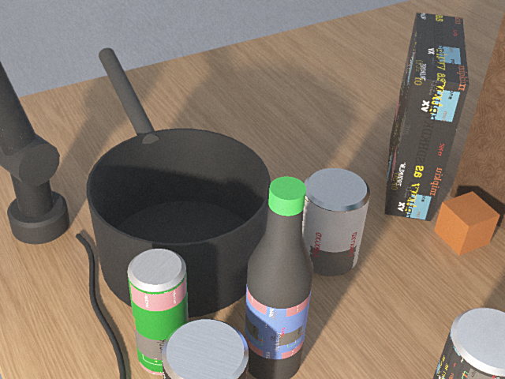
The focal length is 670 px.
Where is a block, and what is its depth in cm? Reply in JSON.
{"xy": [466, 223], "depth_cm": 79.5}
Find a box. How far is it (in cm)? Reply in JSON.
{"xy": [426, 115], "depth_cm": 77.0}
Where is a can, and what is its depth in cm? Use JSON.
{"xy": [334, 219], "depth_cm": 72.5}
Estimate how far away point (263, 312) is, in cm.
60.8
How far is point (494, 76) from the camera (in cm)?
78.0
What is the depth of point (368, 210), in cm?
88.0
